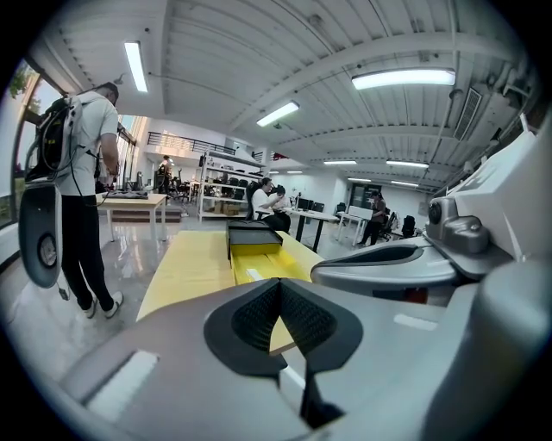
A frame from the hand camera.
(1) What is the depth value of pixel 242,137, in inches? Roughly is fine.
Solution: 246 in or so.
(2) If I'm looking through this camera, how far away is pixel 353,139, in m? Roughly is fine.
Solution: About 5.15 m.
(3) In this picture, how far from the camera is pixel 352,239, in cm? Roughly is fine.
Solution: It's about 595 cm away.
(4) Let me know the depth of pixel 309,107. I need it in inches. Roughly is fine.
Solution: I'd estimate 143 in.
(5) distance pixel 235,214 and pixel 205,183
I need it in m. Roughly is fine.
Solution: About 1.95 m apart.
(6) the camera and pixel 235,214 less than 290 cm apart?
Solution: nope
